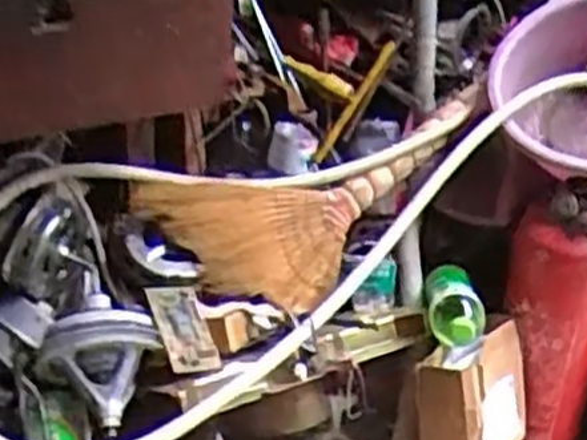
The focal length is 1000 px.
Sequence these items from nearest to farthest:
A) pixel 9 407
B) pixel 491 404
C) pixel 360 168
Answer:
pixel 9 407 < pixel 491 404 < pixel 360 168

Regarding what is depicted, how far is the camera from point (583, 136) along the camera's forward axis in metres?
1.394

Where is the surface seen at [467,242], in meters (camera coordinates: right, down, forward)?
(0.239, 0.031, 1.351)

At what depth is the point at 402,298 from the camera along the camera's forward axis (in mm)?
1331

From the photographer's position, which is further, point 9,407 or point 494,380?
point 494,380

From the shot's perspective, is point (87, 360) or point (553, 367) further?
point (553, 367)

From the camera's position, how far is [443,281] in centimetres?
128.3

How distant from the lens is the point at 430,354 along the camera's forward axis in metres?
1.202

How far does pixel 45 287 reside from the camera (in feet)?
3.725

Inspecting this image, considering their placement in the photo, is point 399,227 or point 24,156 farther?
point 399,227

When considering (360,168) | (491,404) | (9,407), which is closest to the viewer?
(9,407)

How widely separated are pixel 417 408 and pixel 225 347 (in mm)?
240

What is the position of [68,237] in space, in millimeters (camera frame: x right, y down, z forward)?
(-262, 21, 1189)

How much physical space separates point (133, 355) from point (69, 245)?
170 mm

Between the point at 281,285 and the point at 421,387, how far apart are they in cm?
21.9

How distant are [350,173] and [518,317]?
0.940 ft

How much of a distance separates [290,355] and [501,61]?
1.709 feet

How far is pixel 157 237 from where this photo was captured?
1169mm

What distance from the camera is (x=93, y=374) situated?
1101mm

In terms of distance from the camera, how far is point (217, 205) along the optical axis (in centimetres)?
120.3

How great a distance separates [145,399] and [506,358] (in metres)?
0.451

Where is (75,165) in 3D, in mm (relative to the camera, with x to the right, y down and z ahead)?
(-247, -61, 1161)

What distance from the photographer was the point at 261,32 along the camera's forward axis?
1.253 metres
